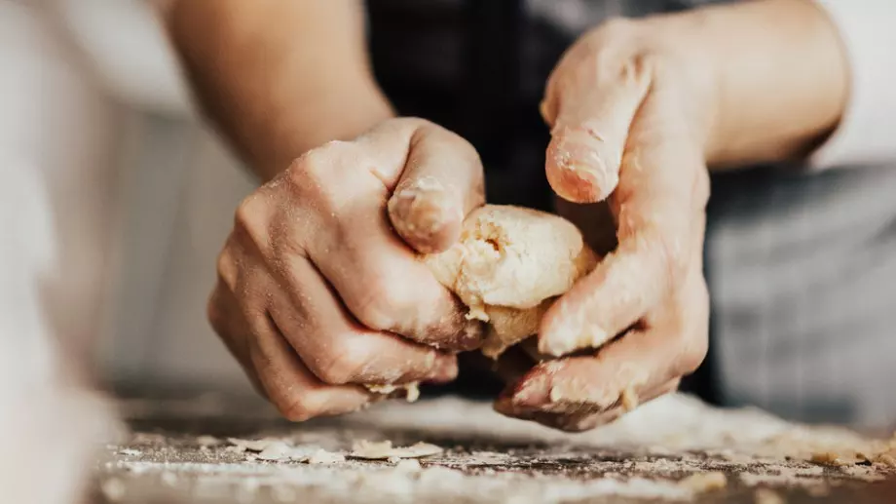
Distance of the dough near [511, 269] relative to the dough crumb near [392, 451]? Report lengths in centimeters. No need to be exact.
6 centimetres

